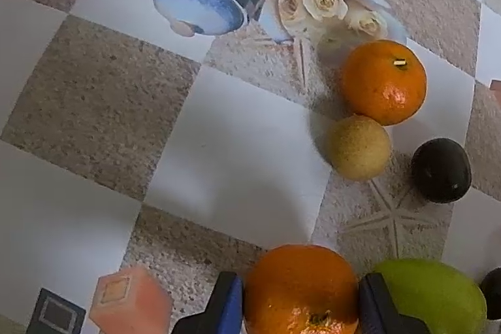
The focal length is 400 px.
Q: If objects in the photo were listed from top to bottom, which of the dark fruit at x=439, y=163 or the green apple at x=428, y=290 would come earlier?
[A] the green apple
[B] the dark fruit
A: B
Q: If someone looked at this image through the back of the sheet, on which side of the small yellow fruit at x=359, y=143 would they see the dark fruit at x=439, y=163, right or left?
[A] right
[B] left
A: B
Q: Would a coin placed midway between the dark fruit at x=439, y=163 and the small yellow fruit at x=359, y=143 be on the right of the small yellow fruit at x=359, y=143 in the photo?
[A] no
[B] yes
A: B
